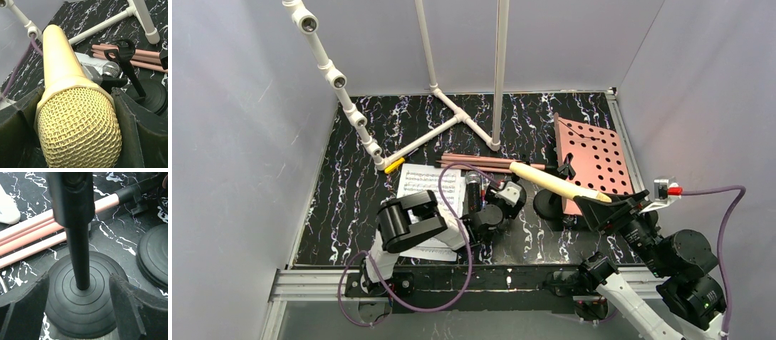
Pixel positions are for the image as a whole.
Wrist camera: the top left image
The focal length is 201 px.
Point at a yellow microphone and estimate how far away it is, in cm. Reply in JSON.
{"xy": [76, 140], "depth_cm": 9.3}
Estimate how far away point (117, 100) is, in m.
0.121
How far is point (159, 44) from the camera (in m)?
0.594
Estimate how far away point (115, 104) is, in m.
0.124
